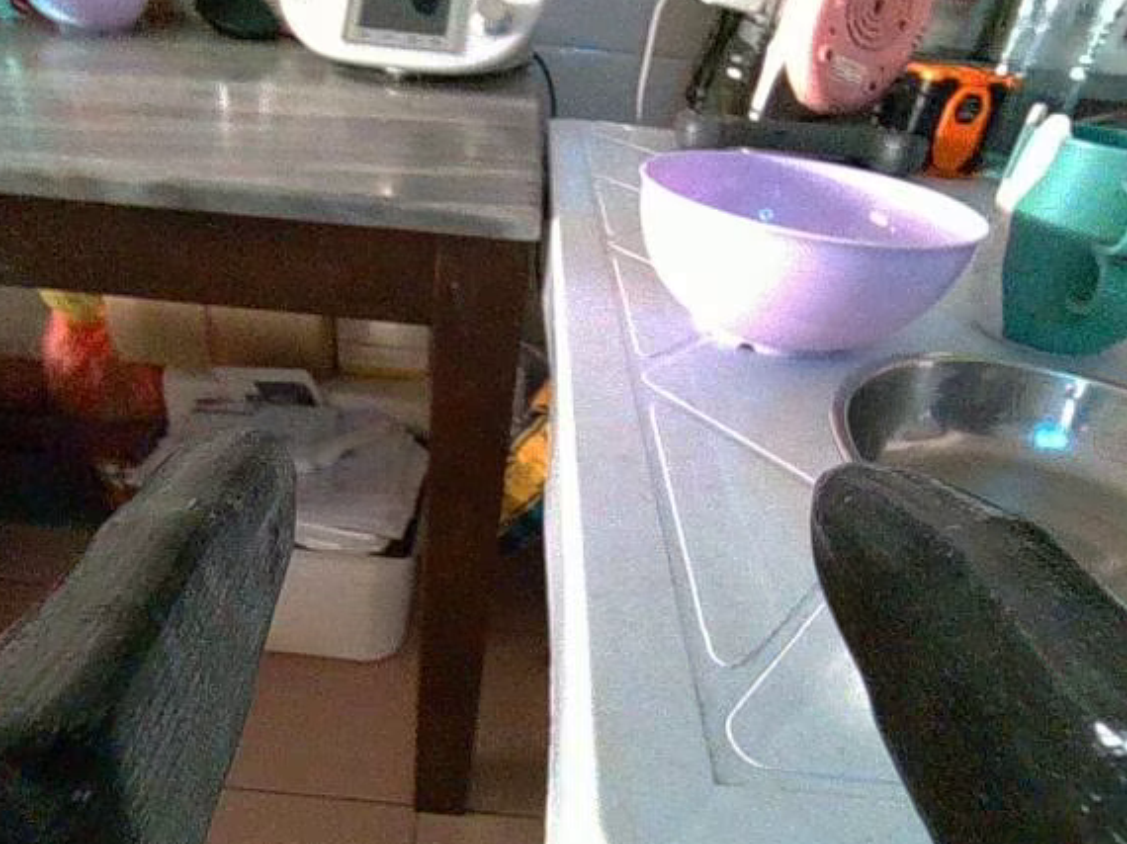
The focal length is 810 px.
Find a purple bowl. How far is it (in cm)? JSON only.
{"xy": [809, 242], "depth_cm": 28.4}
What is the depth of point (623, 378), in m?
0.320
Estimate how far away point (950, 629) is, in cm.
7.4
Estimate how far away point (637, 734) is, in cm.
17.7
